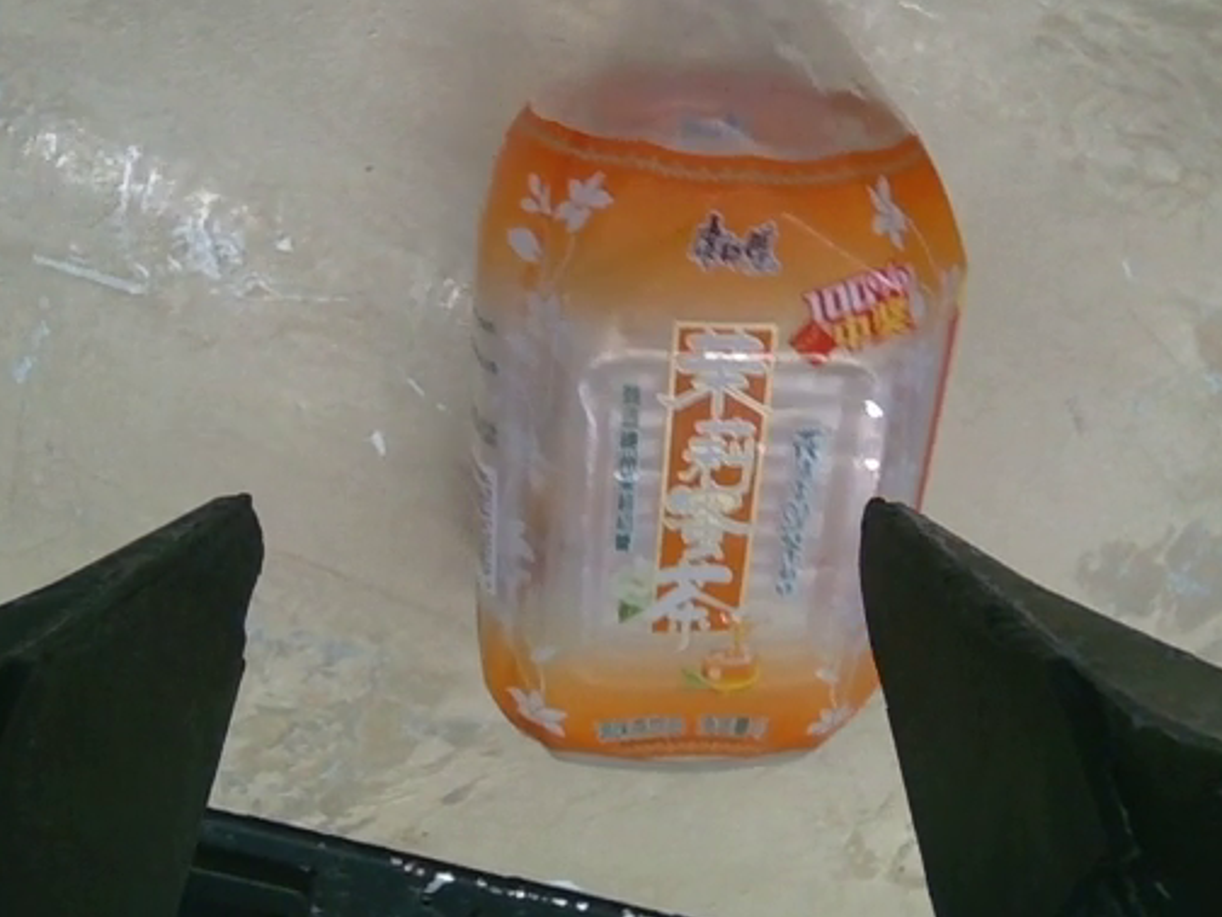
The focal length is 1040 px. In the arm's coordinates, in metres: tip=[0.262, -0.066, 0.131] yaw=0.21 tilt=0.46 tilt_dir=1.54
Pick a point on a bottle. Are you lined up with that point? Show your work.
Bottle: pixel (711, 413)
Going straight down, the gripper lands at: (537, 371)
Offset right in the picture ≈ 0.032 m
Offset up in the picture ≈ -0.007 m
Picture right, in the arm's axes = (cos(yaw), sin(yaw)) = (cos(0.21), sin(0.21)) = (0.978, 0.208)
Picture up, in the arm's axes = (-sin(yaw), cos(yaw)) = (-0.208, 0.978)
Move = offset right × picture right + offset up × picture up = 0.032 × (0.978, 0.208) + (-0.007) × (-0.208, 0.978) = (0.033, 0.000) m
New position = tip + move = (0.262, -0.066) + (0.033, 0.000) = (0.295, -0.066) m
Distance to move = √(0.033² + 0.000²) = 0.033 m
Lined up (within 0.02 m)? 0.033 ≥ 0.02, so no
